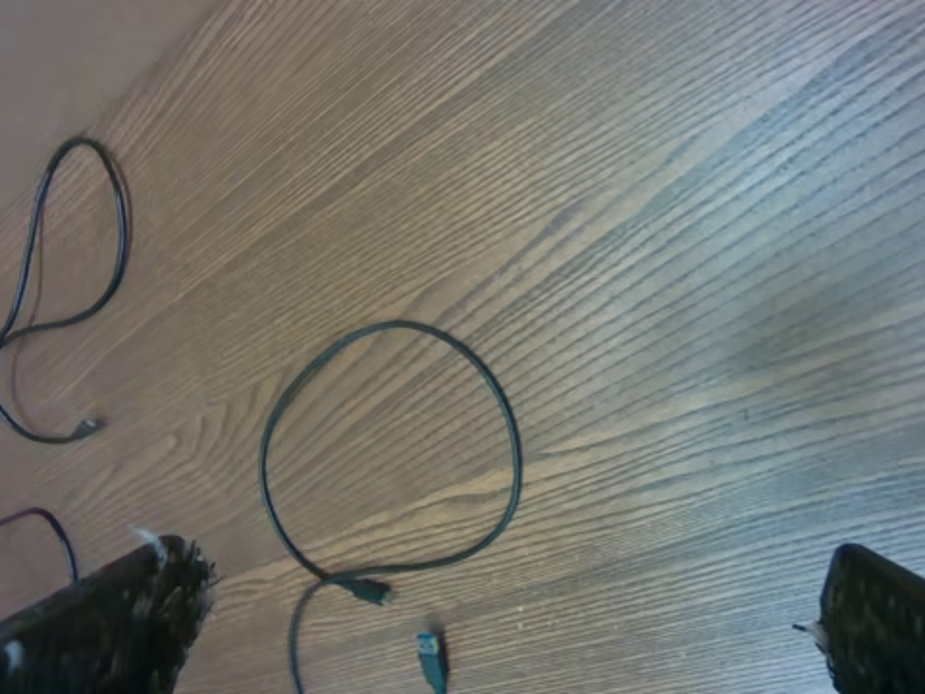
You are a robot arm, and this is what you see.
Up/down (gripper camera) from the gripper axis to the small plug seen at column 432, row 654: down
the small plug seen at column 432, row 654 lateral offset relative to the gripper: left: 6 cm
the small plug seen at column 432, row 654 ahead of fingertips along the tool axis: 21 cm
